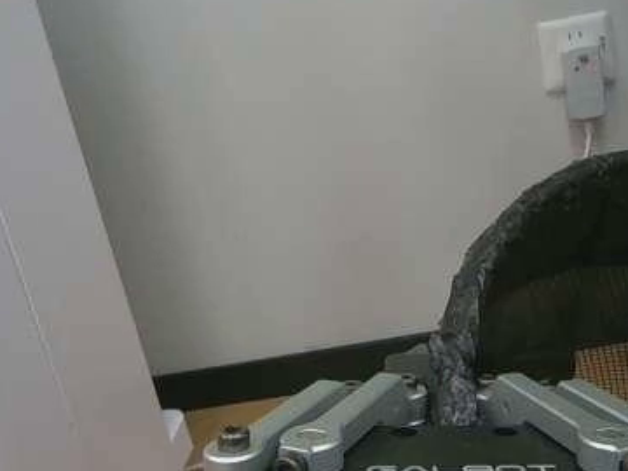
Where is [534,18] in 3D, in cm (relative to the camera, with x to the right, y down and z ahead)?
(26.1, -25.8, 78.0)

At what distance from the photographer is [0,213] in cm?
52.8

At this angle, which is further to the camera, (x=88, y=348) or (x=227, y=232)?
(x=227, y=232)

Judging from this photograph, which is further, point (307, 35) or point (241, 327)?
point (241, 327)

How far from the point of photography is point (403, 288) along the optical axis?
90.8 cm

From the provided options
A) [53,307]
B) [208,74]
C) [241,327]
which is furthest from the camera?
[241,327]

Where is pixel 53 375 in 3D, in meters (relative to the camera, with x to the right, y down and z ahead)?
(-0.198, 0.107, 0.559)

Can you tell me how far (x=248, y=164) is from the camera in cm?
89.2

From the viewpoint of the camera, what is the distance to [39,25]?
0.630 m

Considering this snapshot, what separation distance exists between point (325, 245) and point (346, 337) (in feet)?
0.438

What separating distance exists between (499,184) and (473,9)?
216 millimetres

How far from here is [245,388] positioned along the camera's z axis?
978 mm

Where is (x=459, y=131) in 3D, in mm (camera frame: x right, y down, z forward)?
(181, -129, 835)

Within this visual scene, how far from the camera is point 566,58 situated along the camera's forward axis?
76.1 centimetres

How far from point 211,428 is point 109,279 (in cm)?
32.5

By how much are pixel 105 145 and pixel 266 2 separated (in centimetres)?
27.8

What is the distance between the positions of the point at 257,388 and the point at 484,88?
1.665ft

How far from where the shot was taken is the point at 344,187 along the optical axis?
88.1 cm

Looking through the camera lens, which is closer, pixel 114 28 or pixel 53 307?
pixel 53 307

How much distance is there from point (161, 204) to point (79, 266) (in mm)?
309

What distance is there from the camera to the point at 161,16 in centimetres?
85.2

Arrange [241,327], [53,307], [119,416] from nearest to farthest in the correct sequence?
[53,307] < [119,416] < [241,327]

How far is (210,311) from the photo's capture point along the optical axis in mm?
963
